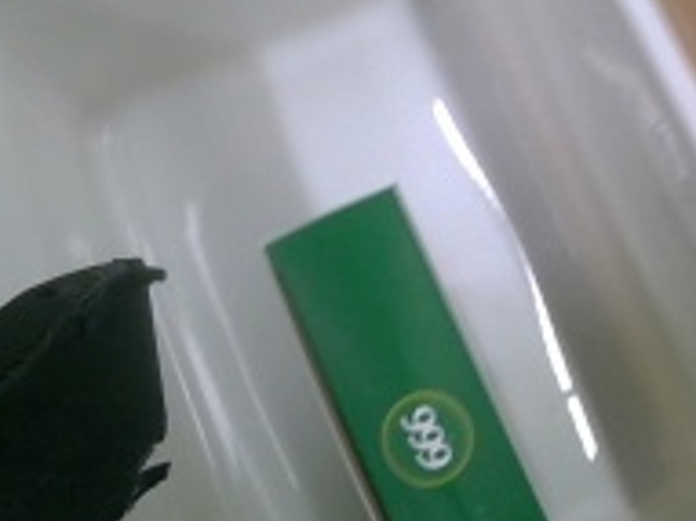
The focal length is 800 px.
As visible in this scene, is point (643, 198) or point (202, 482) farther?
point (202, 482)

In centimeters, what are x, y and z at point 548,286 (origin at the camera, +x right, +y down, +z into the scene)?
(7.3, 0.9, 28.2)

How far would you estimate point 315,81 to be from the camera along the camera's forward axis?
310 mm

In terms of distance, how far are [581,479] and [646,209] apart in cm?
11.1

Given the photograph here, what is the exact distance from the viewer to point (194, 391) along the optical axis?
11.72 inches

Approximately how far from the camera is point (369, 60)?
309 millimetres

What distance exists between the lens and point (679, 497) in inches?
10.00

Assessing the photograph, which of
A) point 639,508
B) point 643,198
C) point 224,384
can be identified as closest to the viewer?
point 643,198

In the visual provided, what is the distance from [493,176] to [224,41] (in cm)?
11.2

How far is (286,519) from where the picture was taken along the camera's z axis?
0.935 ft

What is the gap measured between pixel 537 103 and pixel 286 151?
0.10m

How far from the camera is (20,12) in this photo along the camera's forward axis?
0.26 meters

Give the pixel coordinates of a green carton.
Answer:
[431, 435]

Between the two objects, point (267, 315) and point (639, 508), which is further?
point (267, 315)

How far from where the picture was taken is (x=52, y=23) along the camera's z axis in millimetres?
270

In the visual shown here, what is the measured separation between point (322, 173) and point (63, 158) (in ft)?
0.29

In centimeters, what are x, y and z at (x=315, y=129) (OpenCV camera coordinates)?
(-1.1, -5.0, 30.7)

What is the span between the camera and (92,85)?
0.30 metres
